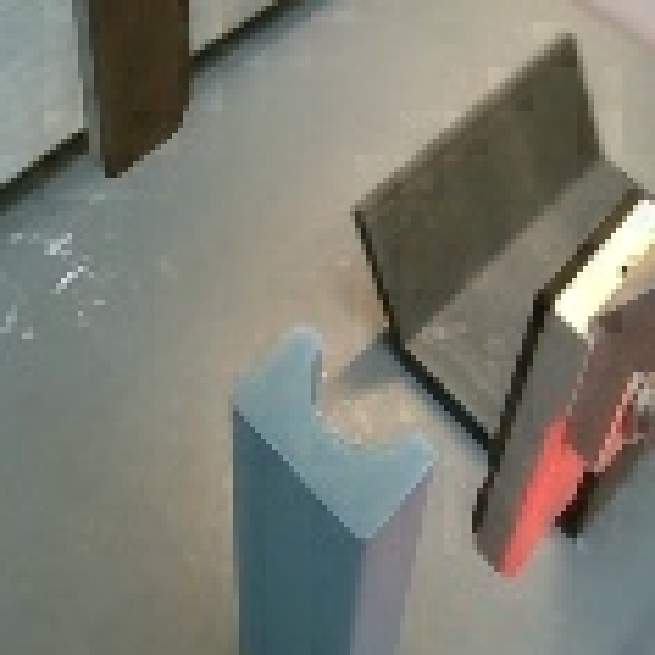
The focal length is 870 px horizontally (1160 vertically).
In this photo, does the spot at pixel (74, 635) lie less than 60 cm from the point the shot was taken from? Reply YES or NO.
YES.
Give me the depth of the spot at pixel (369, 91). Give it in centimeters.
About 40.1 cm.
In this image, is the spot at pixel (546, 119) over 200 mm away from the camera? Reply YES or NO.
YES.
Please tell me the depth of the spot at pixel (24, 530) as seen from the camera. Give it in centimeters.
About 27.3 cm.
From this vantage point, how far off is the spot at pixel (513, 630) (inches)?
About 10.5 in.
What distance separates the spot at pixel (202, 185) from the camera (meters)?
About 0.364 m.
